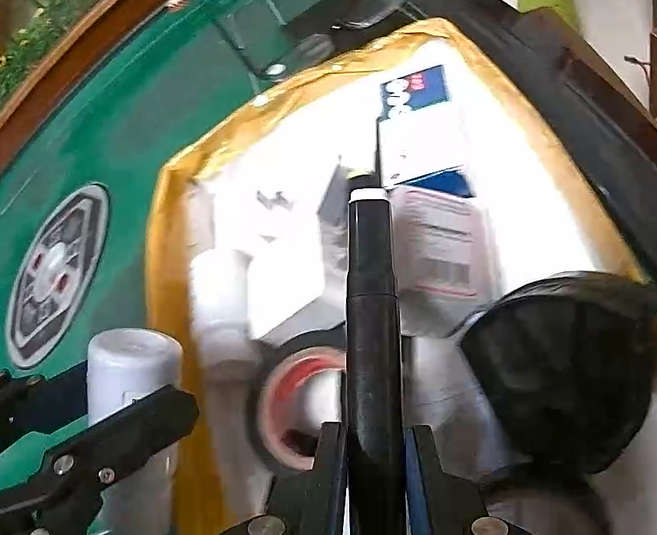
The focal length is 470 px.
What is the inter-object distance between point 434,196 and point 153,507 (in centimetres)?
15.7

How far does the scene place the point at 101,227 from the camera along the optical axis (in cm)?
39.3

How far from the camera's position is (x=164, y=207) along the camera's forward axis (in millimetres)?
261

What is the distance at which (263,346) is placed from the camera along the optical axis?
21.9cm

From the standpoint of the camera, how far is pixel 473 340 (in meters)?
0.160

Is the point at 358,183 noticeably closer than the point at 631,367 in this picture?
No

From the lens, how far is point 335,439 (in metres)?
0.106

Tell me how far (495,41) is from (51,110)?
731mm

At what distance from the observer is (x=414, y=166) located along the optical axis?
0.198m

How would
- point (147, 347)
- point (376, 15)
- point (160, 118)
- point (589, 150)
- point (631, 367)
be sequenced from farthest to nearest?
point (160, 118) > point (376, 15) > point (589, 150) > point (147, 347) > point (631, 367)

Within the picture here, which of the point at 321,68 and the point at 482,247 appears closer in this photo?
the point at 482,247

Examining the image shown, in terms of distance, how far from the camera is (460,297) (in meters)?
0.166

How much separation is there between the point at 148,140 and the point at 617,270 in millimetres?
406

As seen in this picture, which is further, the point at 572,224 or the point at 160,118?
the point at 160,118

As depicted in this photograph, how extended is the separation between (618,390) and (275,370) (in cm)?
12.9

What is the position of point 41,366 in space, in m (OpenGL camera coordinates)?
(-0.255, -0.078, -0.358)

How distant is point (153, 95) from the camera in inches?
18.49

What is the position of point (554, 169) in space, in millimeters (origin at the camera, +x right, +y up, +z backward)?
(91, 43, -177)

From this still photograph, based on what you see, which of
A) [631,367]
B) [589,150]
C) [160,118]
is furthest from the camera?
[160,118]

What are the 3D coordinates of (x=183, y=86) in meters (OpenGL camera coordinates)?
(-0.146, 0.183, -0.439)

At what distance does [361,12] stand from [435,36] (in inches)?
4.28

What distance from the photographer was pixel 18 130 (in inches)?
47.57

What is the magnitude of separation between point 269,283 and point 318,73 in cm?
12.7
